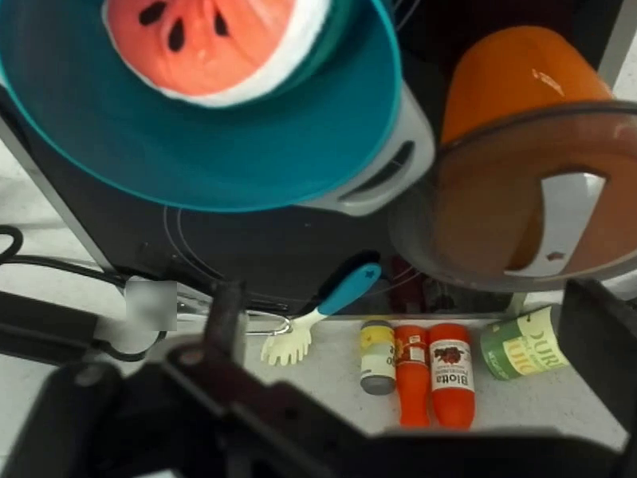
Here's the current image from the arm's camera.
I want to know how far pixel column 339, row 183 is from the camera.
Approx. 7.6 in
Check whether the camera can see a watermelon-slice soft toy. (yes/no)
Yes
At which pixel can you see the green-labelled can, and how far away, in inches? Not visible? Then just say 'skip'.
column 524, row 346, 16.9 in
pixel column 17, row 282 vs pixel column 622, row 409, which is further away
Pixel column 17, row 282
Estimate, in the real 3D scene, the distance from pixel column 206, row 67 to the blue-handled server at column 353, row 290. Not visible? Then just say 'skip'.
Approx. 9.5 in
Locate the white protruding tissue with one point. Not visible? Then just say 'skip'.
skip
